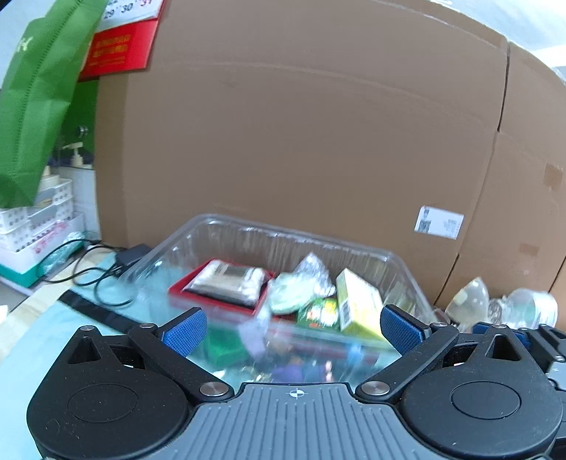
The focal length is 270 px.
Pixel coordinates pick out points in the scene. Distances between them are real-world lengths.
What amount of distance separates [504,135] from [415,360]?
42.2cm

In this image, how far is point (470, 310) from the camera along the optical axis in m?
0.361

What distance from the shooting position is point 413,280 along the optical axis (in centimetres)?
32.6

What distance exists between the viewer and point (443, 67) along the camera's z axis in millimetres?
287

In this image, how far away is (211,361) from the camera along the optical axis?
0.272 metres

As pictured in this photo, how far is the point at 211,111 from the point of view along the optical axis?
14.26 inches

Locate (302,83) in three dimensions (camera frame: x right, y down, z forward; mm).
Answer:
(25, -196, 332)

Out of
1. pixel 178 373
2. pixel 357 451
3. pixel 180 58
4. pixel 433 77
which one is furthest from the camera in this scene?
pixel 180 58

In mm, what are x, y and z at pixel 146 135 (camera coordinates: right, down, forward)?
(-219, -153, 387)

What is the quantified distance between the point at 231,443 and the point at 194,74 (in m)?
0.421

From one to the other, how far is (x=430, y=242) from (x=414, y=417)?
399mm

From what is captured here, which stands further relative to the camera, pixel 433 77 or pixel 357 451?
pixel 433 77

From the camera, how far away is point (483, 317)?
13.73 inches

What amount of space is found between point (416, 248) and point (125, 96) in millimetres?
532

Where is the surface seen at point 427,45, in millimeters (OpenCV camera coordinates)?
(195, -258, 280)

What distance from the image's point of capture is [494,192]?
34.1cm

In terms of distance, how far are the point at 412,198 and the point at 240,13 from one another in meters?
0.368

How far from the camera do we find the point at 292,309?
12.63 inches

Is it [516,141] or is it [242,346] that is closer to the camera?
[242,346]

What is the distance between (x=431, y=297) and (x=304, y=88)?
1.296 ft

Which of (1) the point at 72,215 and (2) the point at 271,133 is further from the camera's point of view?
(1) the point at 72,215

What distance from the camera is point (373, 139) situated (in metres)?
0.346

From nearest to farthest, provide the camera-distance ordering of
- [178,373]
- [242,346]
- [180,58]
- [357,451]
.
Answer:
[357,451]
[178,373]
[242,346]
[180,58]
